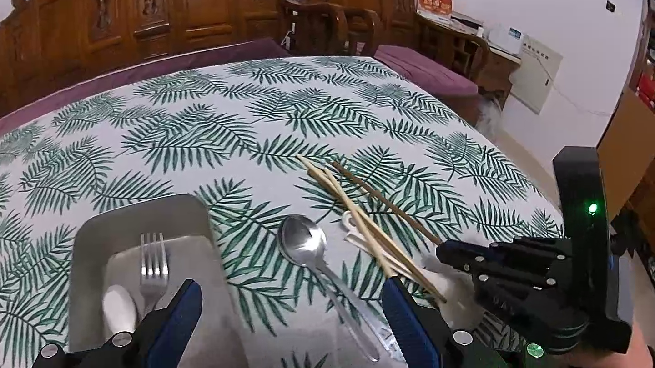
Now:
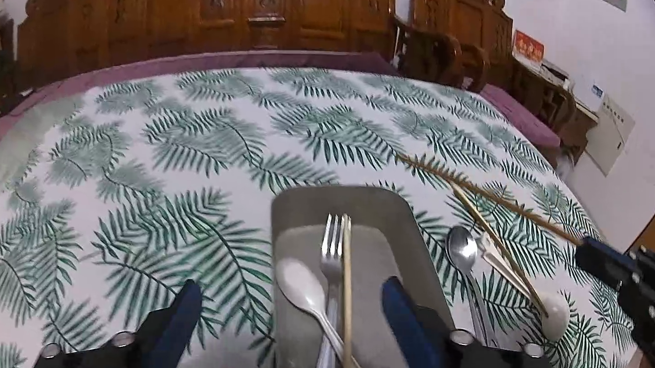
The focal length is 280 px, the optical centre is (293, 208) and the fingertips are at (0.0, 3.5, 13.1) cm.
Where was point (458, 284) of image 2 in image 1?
[304, 283]
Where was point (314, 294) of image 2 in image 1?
[128, 317]
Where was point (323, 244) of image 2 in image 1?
[142, 264]
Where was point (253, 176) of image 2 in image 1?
[95, 205]
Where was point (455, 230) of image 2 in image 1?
[288, 220]
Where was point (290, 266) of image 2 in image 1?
[109, 293]
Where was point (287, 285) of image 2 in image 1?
[104, 313]
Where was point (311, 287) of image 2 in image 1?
[125, 311]
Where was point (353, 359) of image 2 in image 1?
out of view
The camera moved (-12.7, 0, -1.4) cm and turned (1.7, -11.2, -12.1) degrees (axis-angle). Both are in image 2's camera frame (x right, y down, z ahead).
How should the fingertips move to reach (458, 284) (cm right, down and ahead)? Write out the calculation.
Same point in image 1: (304, 283)
Lens distortion: too large to triangulate
Depth by eye: about 24.0 cm
Right of the camera: about 16.7 cm
Down from the camera: about 7.7 cm
From the fingertips = (right, down, depth) - fingertips = (16.7, 7.7, 24.0) - (0.0, 3.5, 13.1) = (16.7, 4.2, 10.9) cm
Is that point where the fingertips would close? no
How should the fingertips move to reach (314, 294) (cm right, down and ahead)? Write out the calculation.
Same point in image 1: (128, 317)
Lens distortion: too large to triangulate
Depth by eye: about 21.3 cm
Right of the camera: about 1.7 cm
Down from the camera: about 6.7 cm
From the fingertips = (right, down, depth) - fingertips = (1.7, 6.7, 21.3) - (0.0, 3.5, 13.1) = (1.7, 3.2, 8.2) cm
Is that point where the fingertips would close? no
